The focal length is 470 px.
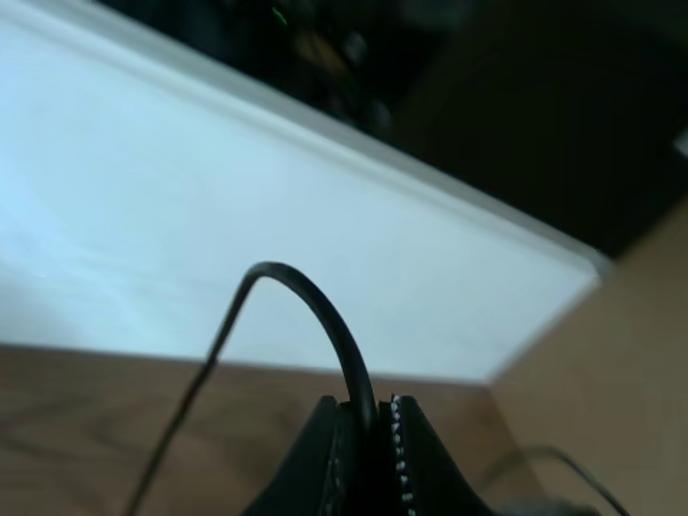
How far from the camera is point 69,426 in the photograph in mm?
513

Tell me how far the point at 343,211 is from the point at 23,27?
13.23 inches

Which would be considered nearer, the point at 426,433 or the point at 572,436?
the point at 426,433

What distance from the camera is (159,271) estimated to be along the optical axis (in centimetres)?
53.5

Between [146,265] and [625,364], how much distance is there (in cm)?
82.1

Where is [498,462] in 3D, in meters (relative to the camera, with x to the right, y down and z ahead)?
(0.302, 0.400, 0.892)

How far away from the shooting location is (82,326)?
554 mm

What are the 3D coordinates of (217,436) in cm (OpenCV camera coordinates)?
(-16.1, 22.8, 60.3)

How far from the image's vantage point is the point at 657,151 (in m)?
0.829

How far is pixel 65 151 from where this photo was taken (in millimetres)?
414

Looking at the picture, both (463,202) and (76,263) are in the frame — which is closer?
(76,263)

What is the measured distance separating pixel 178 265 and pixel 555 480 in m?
0.826

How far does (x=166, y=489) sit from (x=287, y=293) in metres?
0.264

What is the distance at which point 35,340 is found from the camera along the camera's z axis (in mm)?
545

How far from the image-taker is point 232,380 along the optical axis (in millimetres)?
681

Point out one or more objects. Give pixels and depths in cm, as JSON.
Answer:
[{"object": "white wall", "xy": [123, 215], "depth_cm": 47.4}]

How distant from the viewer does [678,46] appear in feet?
2.489
